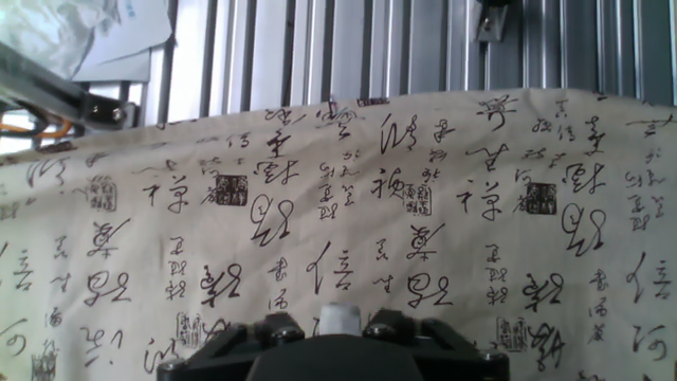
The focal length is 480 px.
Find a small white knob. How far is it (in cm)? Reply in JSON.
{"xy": [339, 316], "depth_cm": 28.5}
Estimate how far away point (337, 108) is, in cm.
46.5
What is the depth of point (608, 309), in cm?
45.6
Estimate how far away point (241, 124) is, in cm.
46.1
